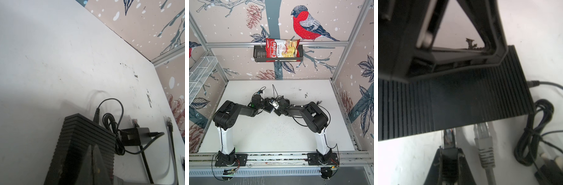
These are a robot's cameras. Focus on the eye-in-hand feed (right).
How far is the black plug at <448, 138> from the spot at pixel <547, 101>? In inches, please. ~4.6 inches
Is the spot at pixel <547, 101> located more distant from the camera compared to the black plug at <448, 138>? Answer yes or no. yes
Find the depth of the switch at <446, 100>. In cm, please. The depth is 8.4 centimeters.
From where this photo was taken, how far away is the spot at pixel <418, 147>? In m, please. Roughly 0.090 meters.
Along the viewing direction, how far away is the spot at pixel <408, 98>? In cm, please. 7.6 centimeters from the camera.
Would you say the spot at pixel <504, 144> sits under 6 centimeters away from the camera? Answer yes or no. no
